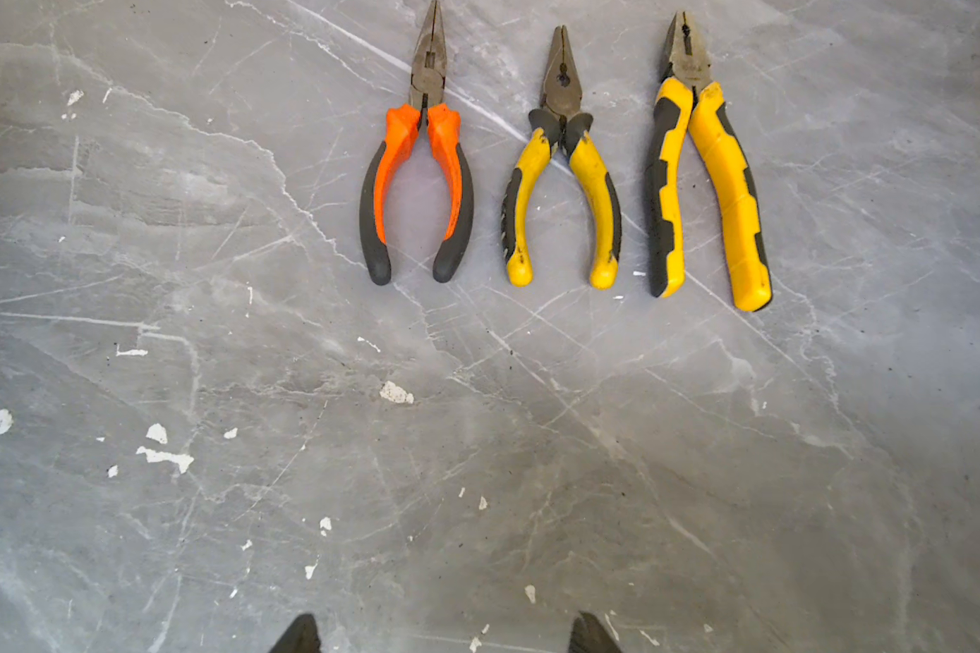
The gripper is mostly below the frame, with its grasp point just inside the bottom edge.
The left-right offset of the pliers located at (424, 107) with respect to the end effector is one centimetre left.
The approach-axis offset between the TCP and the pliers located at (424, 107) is twenty-two centimetres.
